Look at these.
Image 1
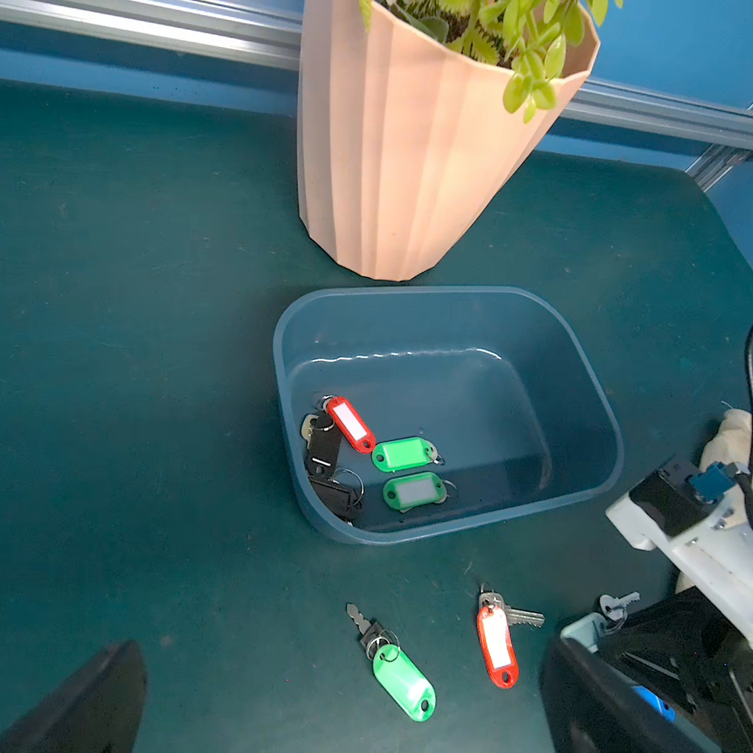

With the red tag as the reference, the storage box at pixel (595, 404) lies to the right in the picture.
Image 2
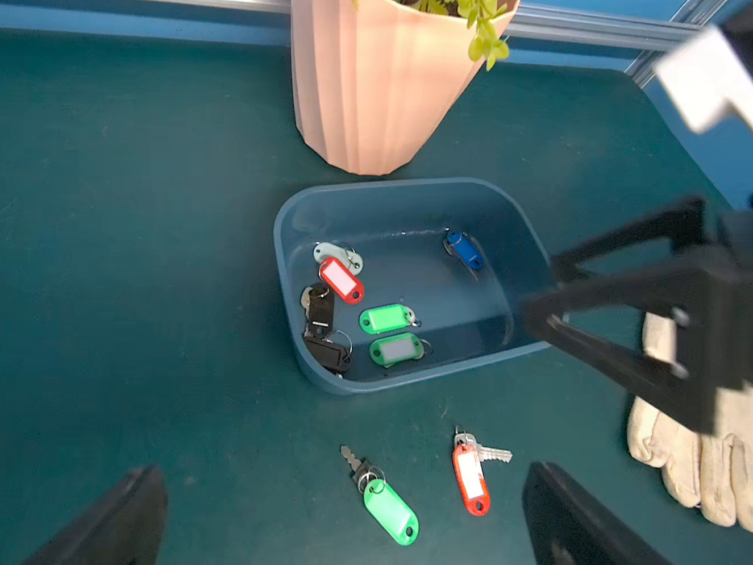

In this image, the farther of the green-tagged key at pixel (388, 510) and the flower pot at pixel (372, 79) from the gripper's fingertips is the flower pot.
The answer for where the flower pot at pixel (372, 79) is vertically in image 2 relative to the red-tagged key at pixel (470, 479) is up.
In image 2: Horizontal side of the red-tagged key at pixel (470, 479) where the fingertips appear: left
